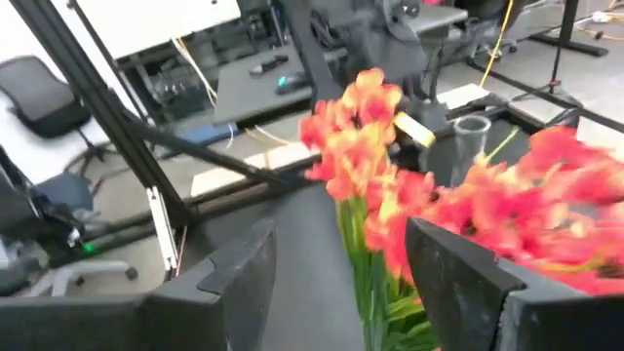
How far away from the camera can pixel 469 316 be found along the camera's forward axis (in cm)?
7.0

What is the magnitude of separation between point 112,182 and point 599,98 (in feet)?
12.597

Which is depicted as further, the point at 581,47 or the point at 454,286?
the point at 581,47

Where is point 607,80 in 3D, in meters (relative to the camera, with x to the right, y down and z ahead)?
(2.036, -0.668, 2.202)

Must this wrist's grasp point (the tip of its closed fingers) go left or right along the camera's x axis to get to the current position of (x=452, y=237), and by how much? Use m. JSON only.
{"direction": "right", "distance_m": 0.026}

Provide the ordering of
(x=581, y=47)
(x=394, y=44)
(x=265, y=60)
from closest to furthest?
(x=394, y=44), (x=265, y=60), (x=581, y=47)

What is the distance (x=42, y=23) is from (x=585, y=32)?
3860 mm

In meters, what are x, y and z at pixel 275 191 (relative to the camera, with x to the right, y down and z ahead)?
(-0.089, 0.034, 0.662)

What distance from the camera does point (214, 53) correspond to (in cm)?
306.6

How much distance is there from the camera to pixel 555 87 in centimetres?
227.3

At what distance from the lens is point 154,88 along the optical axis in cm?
326.8

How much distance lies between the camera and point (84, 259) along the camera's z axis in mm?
650

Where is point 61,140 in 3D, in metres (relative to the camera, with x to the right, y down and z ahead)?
(-2.442, -0.328, 2.975)

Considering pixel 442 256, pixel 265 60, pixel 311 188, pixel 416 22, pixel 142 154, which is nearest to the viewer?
pixel 442 256

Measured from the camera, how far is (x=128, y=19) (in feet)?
8.524

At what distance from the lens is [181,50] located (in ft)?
9.140

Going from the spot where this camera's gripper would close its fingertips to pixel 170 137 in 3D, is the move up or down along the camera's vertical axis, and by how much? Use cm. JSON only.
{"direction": "up", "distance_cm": 8.6}

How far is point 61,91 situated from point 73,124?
0.306 m

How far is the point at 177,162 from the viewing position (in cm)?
272.4

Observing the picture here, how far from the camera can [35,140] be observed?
2.726 metres

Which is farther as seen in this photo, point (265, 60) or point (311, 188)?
point (265, 60)

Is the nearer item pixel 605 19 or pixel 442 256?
pixel 442 256

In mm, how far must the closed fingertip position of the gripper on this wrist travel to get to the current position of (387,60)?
251

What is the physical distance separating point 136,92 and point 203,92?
64.5 centimetres

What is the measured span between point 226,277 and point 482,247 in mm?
63

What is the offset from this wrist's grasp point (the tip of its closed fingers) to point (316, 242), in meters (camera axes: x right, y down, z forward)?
(-0.014, 0.094, 0.423)

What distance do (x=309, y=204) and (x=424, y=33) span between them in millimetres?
639
